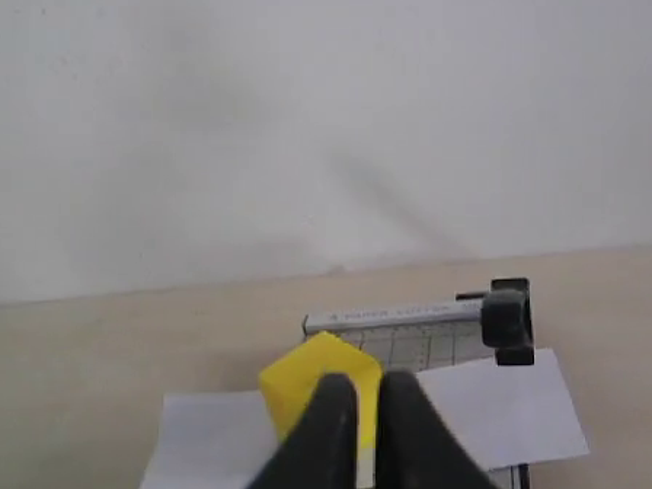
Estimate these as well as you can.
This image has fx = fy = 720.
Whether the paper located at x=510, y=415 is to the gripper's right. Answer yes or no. Yes
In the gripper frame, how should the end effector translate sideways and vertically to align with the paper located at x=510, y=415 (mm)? Right by 99 mm; down by 218 mm
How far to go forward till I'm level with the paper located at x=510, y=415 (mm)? ~313 mm
